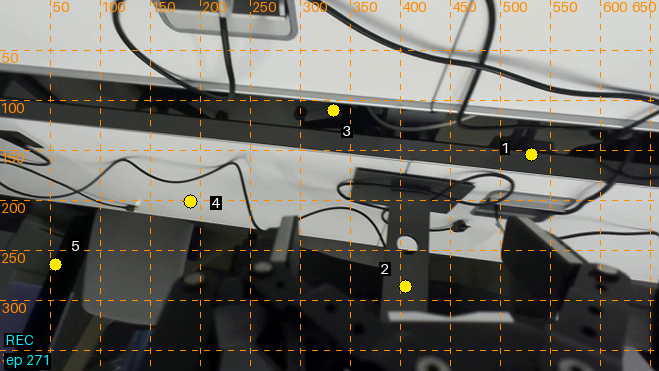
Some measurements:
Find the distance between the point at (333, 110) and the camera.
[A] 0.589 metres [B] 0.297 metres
A
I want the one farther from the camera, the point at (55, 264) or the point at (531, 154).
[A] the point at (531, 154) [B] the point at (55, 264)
B
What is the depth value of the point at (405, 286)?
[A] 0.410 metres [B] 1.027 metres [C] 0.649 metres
C
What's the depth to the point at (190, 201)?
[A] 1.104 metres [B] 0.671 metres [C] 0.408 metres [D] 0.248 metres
A
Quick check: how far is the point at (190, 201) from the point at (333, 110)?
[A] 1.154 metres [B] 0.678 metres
B
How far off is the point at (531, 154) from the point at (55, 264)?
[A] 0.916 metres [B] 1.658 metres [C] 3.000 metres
C
